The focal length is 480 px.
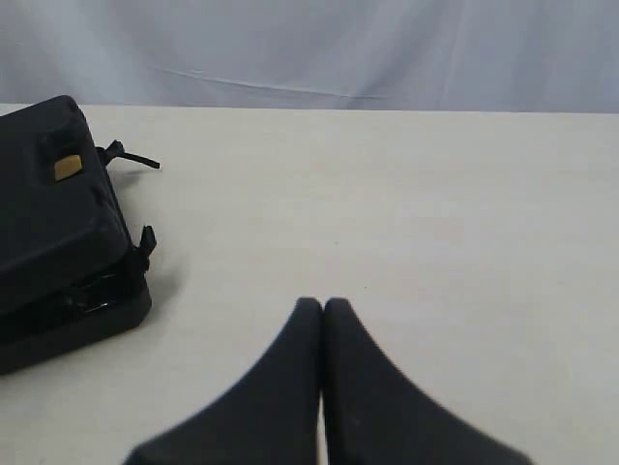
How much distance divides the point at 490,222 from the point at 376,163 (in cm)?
14.9

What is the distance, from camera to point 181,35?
96.6 cm

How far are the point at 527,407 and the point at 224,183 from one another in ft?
1.139

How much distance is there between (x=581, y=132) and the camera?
23.61 inches

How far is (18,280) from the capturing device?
281mm

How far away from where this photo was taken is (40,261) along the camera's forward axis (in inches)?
11.18

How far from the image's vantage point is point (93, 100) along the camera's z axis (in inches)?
41.12

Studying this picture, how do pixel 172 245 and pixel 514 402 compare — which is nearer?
pixel 514 402

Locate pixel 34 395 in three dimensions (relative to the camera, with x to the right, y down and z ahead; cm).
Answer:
(-17.2, 11.4, 30.2)

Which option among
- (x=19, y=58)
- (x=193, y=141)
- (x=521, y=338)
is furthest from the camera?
(x=19, y=58)

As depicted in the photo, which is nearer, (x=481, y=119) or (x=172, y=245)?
(x=172, y=245)

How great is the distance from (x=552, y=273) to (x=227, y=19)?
787 millimetres

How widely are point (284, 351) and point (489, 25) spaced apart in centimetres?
96.6

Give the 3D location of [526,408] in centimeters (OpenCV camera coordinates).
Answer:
(13.3, 11.9, 29.4)

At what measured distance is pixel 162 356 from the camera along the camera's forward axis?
0.325 metres

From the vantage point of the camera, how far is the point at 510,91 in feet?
3.200

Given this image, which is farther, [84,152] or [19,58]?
[19,58]

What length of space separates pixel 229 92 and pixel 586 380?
34.87 inches

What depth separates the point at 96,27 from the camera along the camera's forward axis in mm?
959

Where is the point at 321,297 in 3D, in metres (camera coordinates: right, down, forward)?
(0.010, 0.065, 0.368)

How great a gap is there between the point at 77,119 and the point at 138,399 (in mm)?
278

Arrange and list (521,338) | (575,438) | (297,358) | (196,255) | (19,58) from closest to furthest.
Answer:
1. (297,358)
2. (575,438)
3. (521,338)
4. (196,255)
5. (19,58)

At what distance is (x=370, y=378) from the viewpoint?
7.9 cm
